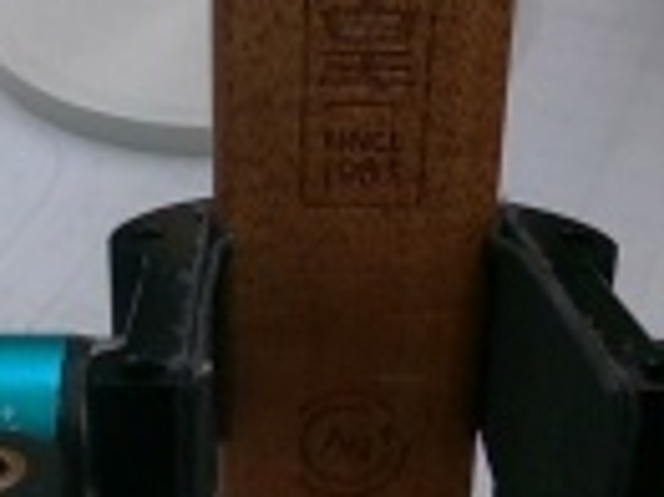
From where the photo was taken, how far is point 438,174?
0.315 feet

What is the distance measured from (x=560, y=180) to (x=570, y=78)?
0.053 m

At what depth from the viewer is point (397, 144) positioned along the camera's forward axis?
9.5 centimetres

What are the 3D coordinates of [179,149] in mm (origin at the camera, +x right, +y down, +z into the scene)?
(-50, -32, 352)

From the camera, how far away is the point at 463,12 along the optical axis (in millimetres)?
93

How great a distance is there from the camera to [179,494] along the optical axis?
7.3cm

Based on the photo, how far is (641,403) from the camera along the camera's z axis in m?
0.074

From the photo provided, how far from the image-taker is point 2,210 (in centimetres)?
33.6

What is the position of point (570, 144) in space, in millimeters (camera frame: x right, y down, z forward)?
(75, -33, 358)

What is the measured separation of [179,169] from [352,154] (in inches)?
10.24

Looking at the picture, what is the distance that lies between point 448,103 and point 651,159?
274 mm

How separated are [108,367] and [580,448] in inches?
1.34

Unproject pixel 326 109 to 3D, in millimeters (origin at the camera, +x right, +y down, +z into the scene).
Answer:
(-1, -12, 94)

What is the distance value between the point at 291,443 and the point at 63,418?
0.086 ft

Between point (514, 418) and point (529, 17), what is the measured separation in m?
0.334

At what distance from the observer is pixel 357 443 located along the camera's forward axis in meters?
0.100

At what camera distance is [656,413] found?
74mm

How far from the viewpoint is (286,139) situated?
94 millimetres
